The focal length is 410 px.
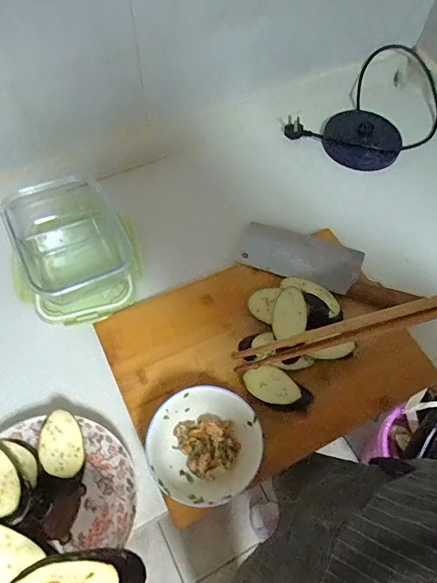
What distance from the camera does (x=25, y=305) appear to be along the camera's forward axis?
1.930ft

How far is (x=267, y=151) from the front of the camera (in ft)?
2.636

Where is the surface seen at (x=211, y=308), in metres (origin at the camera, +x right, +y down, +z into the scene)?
(-0.010, 0.025, 0.585)

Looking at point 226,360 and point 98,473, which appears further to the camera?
point 226,360

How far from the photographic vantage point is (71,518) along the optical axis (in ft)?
1.509

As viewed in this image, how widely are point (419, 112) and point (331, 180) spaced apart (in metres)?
0.259

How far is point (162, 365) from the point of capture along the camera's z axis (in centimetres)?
54.0

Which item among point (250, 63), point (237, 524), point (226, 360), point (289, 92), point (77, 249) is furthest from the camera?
point (237, 524)

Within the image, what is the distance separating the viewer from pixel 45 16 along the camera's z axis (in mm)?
532

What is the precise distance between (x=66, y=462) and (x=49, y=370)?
0.488 feet

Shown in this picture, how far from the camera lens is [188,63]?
2.104ft

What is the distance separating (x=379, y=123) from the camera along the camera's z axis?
756 millimetres

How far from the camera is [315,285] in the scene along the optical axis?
1.906 ft

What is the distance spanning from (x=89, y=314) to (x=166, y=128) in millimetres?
353

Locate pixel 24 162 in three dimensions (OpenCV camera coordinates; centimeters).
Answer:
(-29.3, -19.3, 63.2)

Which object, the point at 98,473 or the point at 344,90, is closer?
the point at 98,473

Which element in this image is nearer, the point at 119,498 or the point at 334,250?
the point at 119,498

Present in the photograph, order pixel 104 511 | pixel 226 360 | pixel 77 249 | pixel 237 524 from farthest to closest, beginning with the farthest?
pixel 237 524 > pixel 77 249 > pixel 226 360 > pixel 104 511

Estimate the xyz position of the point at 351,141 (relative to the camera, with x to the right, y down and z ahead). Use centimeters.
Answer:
(24.3, -27.3, 74.7)

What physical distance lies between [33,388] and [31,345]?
0.060 meters

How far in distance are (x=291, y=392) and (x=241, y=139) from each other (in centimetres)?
50.1

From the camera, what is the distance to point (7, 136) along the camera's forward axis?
23.83 inches

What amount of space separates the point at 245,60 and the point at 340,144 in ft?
0.718
